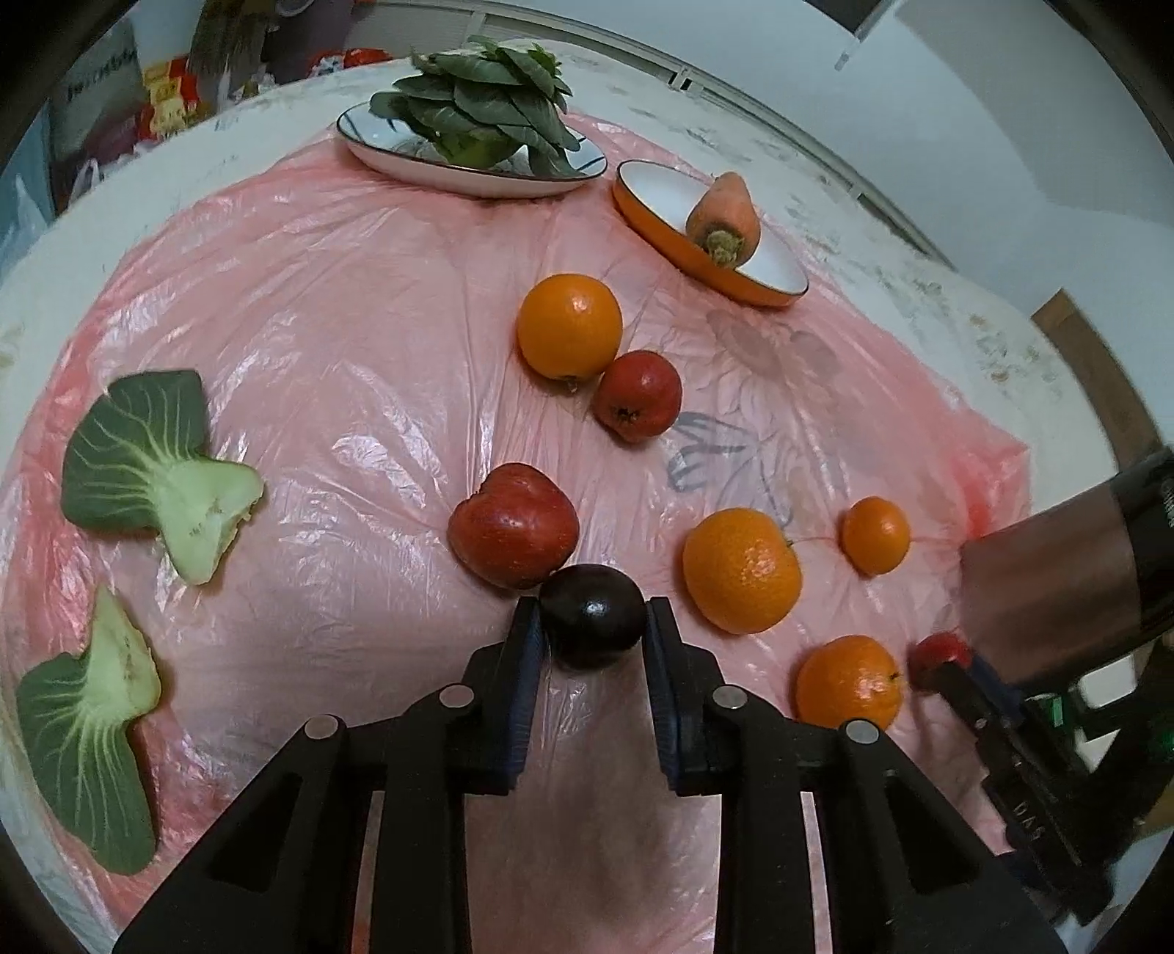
Is the small orange near (875,534) found to the left or right of the dark plum in this wrist-cam image?
right

The orange dish near (668,238) stays where it is. Does the white plate near (412,158) need to be moved left or right to reach it?
right

Pretend the robot grabs the small red apple near (637,395) and brings it to the white plate near (412,158). Does the gripper carry it left or right in the frame?
left

What is the camera-frame offset (left/right, up/down, forward/back) of the small red apple near (637,395) relative to the large red apple near (512,525)? A rough figure will do.
right: 4 centimeters, up: 4 centimeters, forward: 4 centimeters

Is the large red apple near (512,525) skinnier than 5 centimeters?
yes

